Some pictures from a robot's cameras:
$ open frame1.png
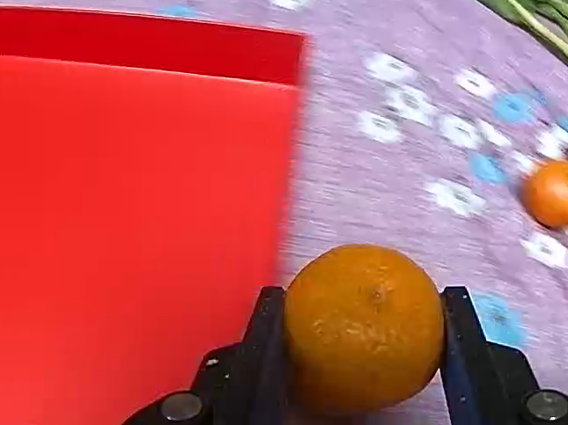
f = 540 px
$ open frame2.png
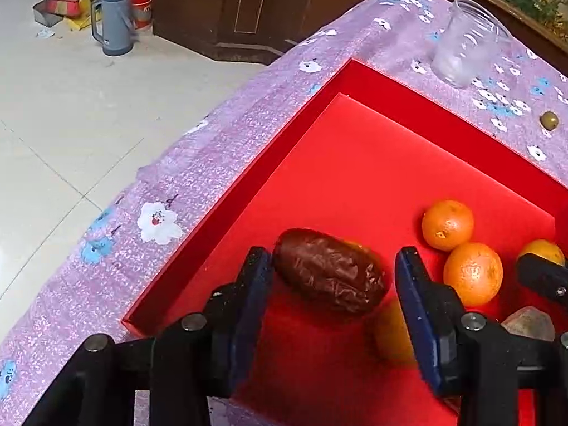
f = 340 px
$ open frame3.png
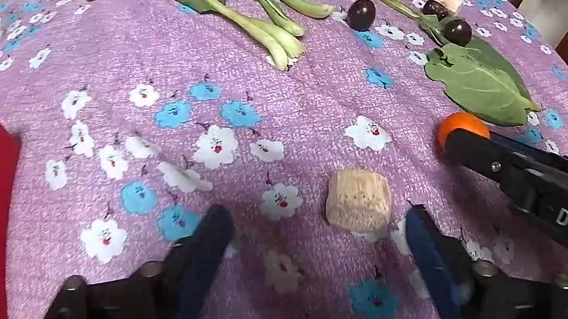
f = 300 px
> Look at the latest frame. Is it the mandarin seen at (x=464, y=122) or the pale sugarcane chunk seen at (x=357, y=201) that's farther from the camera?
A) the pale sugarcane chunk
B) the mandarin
B
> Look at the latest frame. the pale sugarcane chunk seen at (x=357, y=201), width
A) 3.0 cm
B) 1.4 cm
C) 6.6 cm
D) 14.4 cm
A
